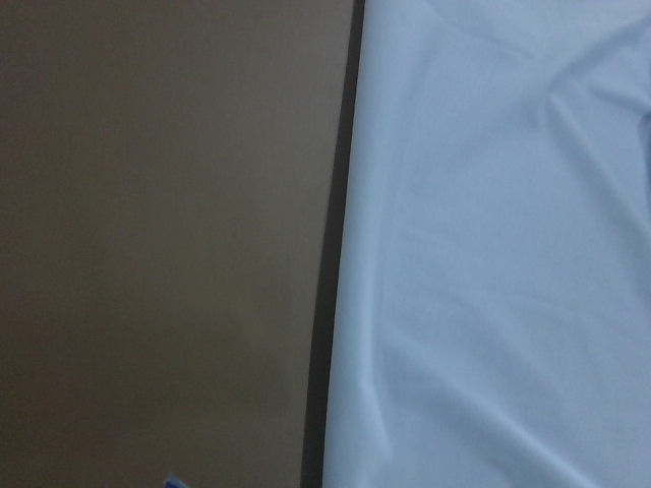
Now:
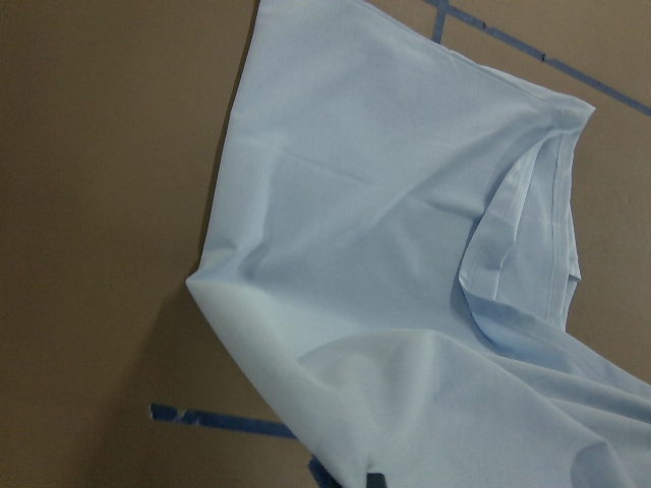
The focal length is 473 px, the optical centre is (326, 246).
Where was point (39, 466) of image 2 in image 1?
out of view
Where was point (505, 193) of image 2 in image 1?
out of view
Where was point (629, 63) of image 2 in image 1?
out of view
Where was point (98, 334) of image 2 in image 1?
out of view
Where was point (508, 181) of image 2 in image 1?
out of view
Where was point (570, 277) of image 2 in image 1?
out of view
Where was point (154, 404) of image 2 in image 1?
out of view
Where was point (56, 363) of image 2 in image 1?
out of view
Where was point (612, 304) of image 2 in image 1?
out of view
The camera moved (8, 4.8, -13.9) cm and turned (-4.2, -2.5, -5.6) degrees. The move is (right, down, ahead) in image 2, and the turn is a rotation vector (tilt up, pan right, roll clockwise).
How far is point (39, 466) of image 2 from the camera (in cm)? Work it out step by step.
Match in image 1: out of view, so can't triangulate
Depth ≈ 30.7 cm
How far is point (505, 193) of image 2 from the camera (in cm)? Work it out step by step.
Match in image 1: out of view, so can't triangulate
Depth ≈ 45.6 cm
